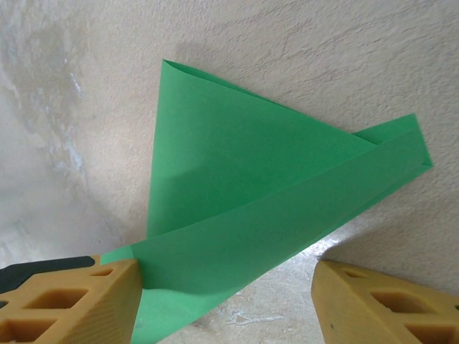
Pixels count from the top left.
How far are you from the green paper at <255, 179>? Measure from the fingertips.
1.3 inches.

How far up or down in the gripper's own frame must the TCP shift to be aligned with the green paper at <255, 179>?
Up by 1.2 inches.

